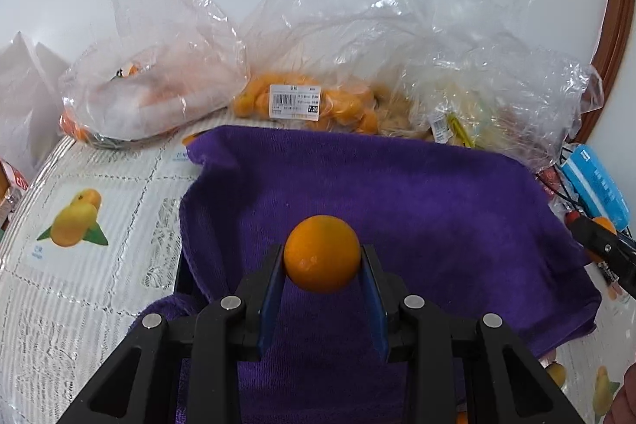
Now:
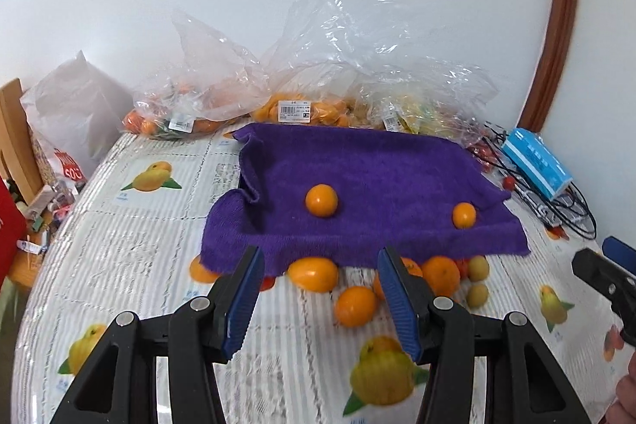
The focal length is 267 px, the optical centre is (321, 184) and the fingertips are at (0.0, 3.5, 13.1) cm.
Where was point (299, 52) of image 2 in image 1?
out of view
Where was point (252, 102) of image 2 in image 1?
[218, 92]
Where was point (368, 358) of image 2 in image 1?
out of view
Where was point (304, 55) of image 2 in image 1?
out of view
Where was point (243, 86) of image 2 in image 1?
[203, 64]
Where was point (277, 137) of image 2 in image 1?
[263, 149]
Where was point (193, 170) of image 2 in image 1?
[128, 209]
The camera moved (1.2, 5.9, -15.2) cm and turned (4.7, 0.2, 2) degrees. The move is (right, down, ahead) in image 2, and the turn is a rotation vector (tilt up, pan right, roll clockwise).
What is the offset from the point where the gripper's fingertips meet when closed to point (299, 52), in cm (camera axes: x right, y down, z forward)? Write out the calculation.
Match in image 1: out of view, so can't triangulate
Depth ≈ 28.6 cm
Right of the camera ≈ -2.5 cm
Down from the camera ≈ -15.6 cm
Offset = (right, down, depth) − fingertips = (-2.5, -15.6, 28.6) − (0.0, 3.5, 13.1) = (-2.5, -19.1, 15.5) cm
Between the fingers? no
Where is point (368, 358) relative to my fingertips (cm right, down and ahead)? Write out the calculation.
Match in image 1: out of view, so can't triangulate
Depth ≈ 17.7 cm
Right of the camera ≈ 3.8 cm
Down from the camera ≈ 13.8 cm
Offset = (right, down, depth) − fingertips = (3.8, 13.8, 17.7) − (0.0, 3.5, 13.1) = (3.8, 10.3, 4.6) cm
Between the fingers? no
